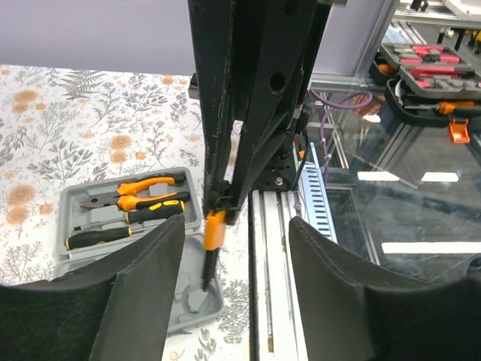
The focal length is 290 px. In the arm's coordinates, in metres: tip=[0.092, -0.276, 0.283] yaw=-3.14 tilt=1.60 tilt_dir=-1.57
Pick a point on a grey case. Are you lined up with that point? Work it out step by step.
Grey case: pixel (196, 306)
Where the gripper would land, going straight down: (224, 347)
Error right in the image ≈ -0.038 m
Error up in the image ≈ 0.043 m
Image right, in the arm's axes = (cos(yaw), sin(yaw)) = (cos(-3.14), sin(-3.14)) = (-1.000, -0.002)
Image up, in the arm's axes = (-sin(yaw), cos(yaw)) = (0.002, -1.000)
Move = error right * image right + error up * image up = -0.038 * (-1.000, -0.002) + 0.043 * (0.002, -1.000) = (0.038, -0.043) m
Goal = tip + move = (0.092, -0.276) + (0.038, -0.043) = (0.130, -0.319) m
Length of the move = sqrt(0.038^2 + (-0.043)^2) = 0.057 m
Lined up (within 0.02 m)? 0.057 >= 0.02, so no
